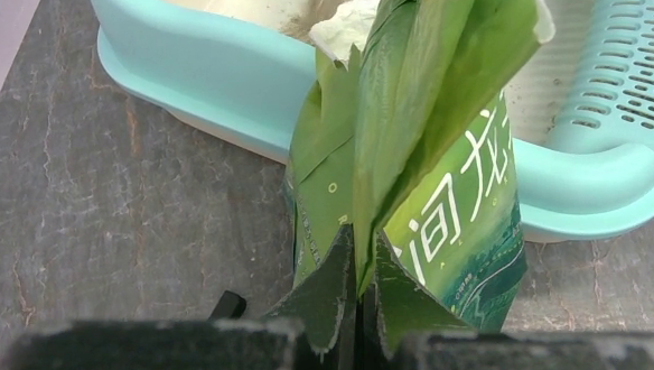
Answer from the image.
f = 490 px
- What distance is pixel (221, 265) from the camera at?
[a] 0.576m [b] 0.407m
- b
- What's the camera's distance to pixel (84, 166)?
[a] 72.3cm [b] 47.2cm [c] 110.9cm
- b
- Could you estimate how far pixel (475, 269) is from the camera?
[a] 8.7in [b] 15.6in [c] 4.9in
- a
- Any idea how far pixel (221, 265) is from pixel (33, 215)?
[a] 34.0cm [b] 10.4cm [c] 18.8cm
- c
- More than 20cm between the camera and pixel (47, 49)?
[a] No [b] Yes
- b
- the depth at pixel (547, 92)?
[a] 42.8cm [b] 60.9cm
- a
